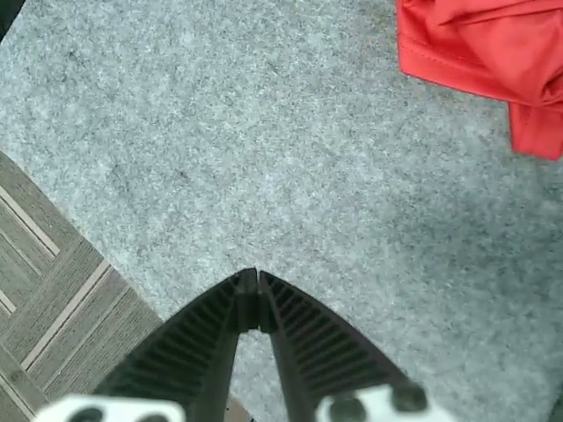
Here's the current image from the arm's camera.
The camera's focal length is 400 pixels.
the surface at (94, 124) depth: 0.253 meters
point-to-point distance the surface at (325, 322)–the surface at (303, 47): 0.165 meters
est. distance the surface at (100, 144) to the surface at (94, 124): 0.014 meters
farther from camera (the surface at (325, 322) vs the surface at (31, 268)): The surface at (31, 268)
